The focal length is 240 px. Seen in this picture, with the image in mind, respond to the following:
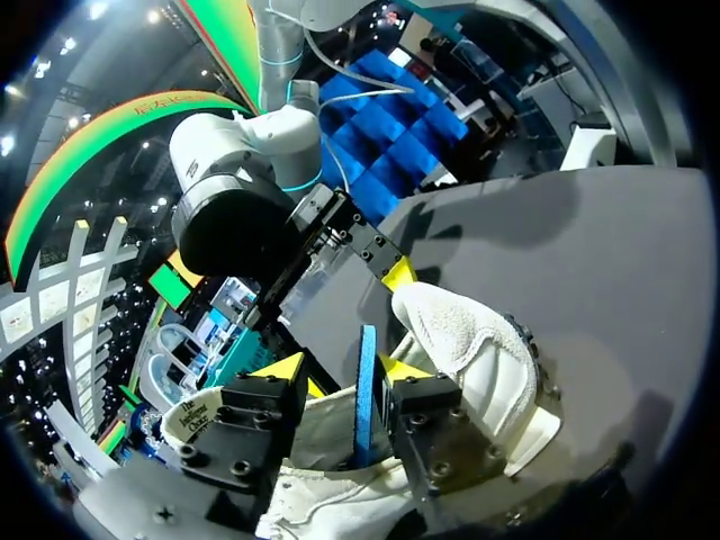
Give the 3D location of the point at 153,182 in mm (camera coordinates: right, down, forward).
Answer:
(-4367, -1890, 3688)

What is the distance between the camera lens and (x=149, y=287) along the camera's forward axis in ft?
16.71

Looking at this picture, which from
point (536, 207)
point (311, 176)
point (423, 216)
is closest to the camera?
point (536, 207)

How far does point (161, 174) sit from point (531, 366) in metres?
5.98

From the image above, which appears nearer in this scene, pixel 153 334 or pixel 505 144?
pixel 505 144

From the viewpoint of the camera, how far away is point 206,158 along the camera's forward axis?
17.8 cm

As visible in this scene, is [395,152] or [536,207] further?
[395,152]

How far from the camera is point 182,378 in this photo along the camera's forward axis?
3.97m

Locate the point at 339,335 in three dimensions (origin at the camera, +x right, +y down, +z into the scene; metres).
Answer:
(-0.022, 0.136, 0.464)

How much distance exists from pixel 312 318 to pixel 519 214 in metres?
0.63

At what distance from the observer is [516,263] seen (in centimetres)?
20.4

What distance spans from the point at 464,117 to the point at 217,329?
21.143ft

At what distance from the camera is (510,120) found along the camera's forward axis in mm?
2218

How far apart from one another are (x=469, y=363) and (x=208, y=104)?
5596 mm

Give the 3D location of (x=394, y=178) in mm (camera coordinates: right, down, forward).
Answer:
(437, -890, 2231)

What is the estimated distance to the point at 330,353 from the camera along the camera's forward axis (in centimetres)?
43.2

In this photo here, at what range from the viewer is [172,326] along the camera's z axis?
13.718ft

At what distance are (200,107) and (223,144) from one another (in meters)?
5.07

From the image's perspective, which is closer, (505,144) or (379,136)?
(379,136)

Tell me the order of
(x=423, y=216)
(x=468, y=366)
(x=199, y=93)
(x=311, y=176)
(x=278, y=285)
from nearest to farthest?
1. (x=468, y=366)
2. (x=278, y=285)
3. (x=311, y=176)
4. (x=423, y=216)
5. (x=199, y=93)

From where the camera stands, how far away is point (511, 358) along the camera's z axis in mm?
77

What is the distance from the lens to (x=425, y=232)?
47.4 cm

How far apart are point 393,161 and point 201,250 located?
7.711 ft
